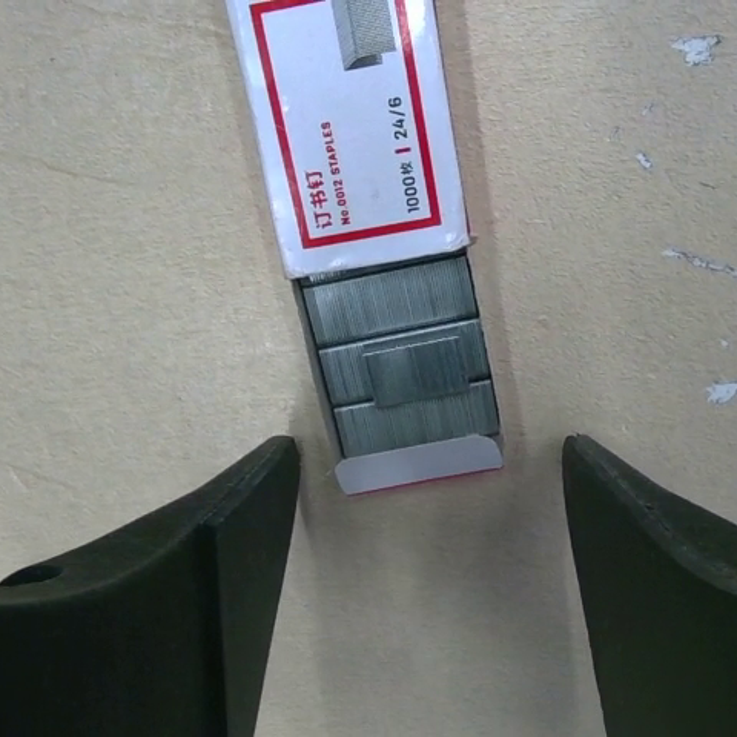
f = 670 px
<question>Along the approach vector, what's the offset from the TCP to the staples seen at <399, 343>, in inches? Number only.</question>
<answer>0.5</answer>
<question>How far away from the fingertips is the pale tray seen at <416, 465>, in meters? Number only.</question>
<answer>0.005</answer>
